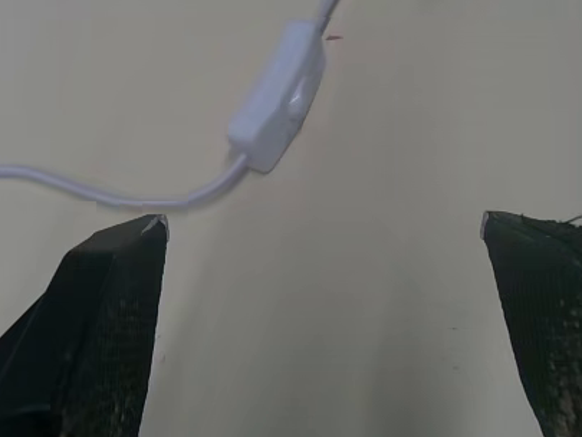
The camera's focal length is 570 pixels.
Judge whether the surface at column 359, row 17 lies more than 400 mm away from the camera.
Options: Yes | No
No
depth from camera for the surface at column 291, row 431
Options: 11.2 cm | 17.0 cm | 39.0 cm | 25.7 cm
17.0 cm
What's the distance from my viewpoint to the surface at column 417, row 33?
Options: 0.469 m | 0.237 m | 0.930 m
0.237 m
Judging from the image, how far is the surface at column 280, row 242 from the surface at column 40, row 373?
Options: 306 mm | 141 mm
141 mm
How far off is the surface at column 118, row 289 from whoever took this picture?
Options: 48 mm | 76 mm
76 mm
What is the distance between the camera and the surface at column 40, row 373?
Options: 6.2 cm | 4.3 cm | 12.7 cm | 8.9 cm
6.2 cm
